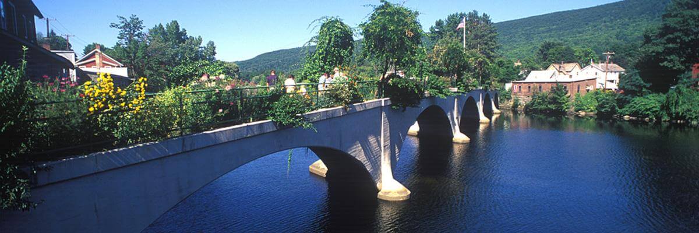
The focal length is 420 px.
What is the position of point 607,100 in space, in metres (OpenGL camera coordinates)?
(38.70, 2.40, -62.69)

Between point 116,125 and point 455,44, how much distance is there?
4297 centimetres

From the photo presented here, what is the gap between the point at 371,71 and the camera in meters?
28.2

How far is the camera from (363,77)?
920 inches

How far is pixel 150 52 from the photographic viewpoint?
2827 inches

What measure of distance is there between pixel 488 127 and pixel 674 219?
33578mm

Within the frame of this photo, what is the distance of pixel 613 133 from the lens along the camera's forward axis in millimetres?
47031

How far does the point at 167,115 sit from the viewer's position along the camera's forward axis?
10.3 meters

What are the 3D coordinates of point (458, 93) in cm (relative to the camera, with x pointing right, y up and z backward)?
(1150, 242, -4406)

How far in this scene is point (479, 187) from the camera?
1004 inches

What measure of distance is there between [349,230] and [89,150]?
41.8 ft

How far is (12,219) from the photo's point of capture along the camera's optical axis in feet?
24.5

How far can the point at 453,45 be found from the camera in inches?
1868

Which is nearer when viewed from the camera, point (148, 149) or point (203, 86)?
point (148, 149)

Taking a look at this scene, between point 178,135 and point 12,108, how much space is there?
382cm

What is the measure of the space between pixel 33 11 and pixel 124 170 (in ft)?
93.5

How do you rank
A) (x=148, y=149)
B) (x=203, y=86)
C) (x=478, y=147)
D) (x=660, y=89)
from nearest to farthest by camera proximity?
(x=148, y=149) → (x=203, y=86) → (x=478, y=147) → (x=660, y=89)

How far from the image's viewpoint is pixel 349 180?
2389 centimetres

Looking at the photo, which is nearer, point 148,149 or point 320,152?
point 148,149

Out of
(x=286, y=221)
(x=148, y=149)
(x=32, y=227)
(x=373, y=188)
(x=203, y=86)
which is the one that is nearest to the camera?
(x=32, y=227)

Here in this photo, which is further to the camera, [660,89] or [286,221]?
[660,89]

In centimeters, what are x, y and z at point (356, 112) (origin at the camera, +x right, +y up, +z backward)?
(31, 20, -1916)

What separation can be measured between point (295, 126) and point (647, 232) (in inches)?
662
